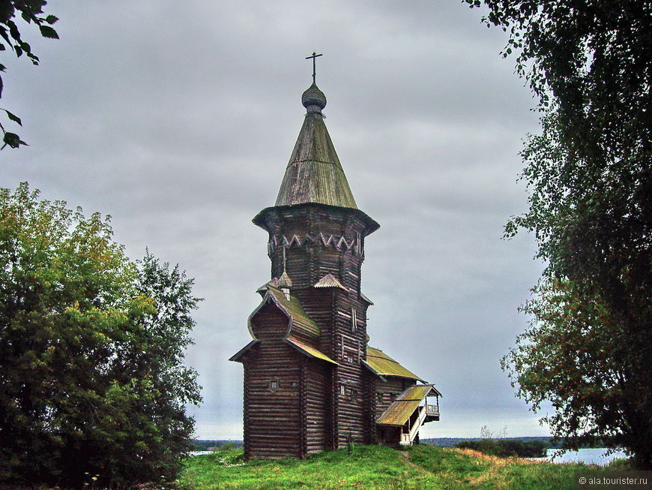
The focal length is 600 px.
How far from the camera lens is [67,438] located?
73.6ft

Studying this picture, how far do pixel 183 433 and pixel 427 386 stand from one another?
23.5 meters

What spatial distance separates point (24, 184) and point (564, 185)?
21233 mm

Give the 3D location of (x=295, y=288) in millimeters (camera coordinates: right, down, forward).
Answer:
(-1915, 2742, 37938)

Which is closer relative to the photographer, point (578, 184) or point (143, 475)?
point (578, 184)

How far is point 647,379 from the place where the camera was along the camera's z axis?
15.5 metres

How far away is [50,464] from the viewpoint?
70.3 feet

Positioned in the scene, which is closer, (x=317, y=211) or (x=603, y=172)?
(x=603, y=172)

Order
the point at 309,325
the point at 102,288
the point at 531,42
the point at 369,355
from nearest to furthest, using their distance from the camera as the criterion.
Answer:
the point at 531,42, the point at 102,288, the point at 309,325, the point at 369,355

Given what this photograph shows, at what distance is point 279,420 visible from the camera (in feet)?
108

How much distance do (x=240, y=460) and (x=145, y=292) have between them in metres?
12.4

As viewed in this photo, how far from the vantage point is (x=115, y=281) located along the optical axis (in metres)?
26.0

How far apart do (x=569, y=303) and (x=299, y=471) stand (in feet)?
48.6

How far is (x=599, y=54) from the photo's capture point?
15.0 meters

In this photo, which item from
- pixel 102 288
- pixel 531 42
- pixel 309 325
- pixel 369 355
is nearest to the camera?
pixel 531 42

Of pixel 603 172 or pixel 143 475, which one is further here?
pixel 143 475

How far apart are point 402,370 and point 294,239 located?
16.3 metres

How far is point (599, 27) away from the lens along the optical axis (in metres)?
14.7

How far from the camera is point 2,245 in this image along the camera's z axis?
23000 millimetres

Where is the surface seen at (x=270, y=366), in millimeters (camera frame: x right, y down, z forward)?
(-3142, 6832, 33844)

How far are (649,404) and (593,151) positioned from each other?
6.65 m

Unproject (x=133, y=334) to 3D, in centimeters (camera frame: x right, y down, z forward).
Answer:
(-791, 367, 2473)

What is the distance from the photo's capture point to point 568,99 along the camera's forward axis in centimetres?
1605
